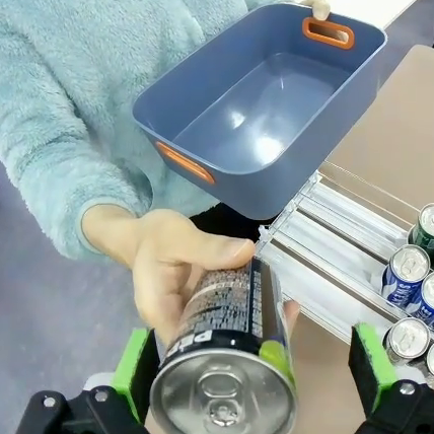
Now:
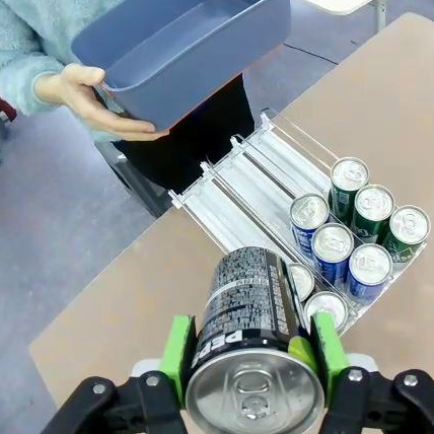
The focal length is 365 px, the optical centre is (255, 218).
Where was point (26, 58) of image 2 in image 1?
[55, 123]
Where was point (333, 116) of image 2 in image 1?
[378, 159]
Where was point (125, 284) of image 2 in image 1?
hidden
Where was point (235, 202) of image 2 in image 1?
[303, 262]
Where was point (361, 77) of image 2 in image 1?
[394, 116]
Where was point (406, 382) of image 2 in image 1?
on the gripper
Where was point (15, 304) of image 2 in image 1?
[26, 386]
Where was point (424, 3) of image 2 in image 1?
[393, 28]
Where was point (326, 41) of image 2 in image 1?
hidden
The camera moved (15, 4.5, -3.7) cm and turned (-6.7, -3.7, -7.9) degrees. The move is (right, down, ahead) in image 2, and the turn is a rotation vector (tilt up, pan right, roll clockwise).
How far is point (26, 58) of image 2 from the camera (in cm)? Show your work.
In image 1: (55, 123)
Lens distortion: too large to triangulate
Depth ≈ 47.3 cm
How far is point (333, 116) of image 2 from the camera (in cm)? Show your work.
In image 1: (378, 159)
Lens distortion: too large to triangulate
Depth ≈ 68.3 cm
